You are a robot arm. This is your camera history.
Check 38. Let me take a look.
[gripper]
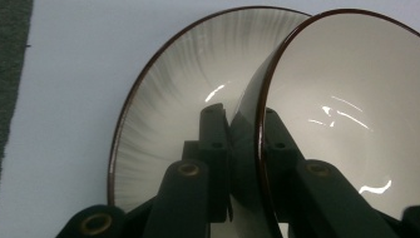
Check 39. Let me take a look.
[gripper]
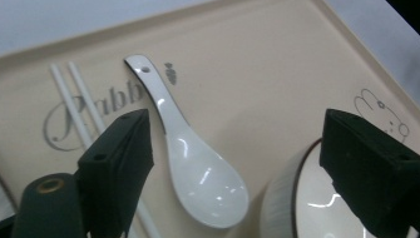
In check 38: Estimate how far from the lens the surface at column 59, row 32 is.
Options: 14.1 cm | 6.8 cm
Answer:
14.1 cm
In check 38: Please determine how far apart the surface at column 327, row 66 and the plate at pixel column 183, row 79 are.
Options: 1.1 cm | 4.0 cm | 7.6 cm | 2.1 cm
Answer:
7.6 cm
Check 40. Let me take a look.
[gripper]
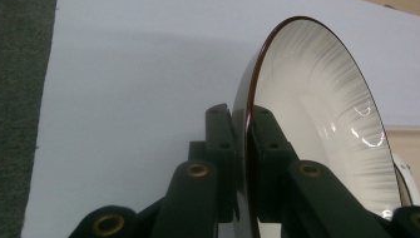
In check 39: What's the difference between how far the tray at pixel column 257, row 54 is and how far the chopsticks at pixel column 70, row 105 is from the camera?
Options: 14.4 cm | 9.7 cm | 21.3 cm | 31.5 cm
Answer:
9.7 cm
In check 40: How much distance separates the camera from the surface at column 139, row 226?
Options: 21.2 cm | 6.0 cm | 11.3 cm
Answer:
6.0 cm
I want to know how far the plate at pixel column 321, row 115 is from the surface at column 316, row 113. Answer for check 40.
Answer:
0.5 cm.
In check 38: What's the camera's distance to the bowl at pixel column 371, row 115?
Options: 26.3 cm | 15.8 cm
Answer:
15.8 cm
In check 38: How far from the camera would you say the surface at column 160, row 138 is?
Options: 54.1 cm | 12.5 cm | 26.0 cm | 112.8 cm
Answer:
12.5 cm
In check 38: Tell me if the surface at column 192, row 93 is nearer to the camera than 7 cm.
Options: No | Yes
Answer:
No
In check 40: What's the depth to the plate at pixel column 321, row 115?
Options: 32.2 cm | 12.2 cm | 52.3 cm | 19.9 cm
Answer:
19.9 cm
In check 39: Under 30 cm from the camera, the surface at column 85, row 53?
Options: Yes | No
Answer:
Yes
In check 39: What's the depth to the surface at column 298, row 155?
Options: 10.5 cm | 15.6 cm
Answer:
15.6 cm
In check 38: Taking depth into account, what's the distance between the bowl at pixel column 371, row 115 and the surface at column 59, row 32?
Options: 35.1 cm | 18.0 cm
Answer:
18.0 cm
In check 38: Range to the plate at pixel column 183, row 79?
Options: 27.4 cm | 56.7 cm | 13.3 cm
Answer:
13.3 cm
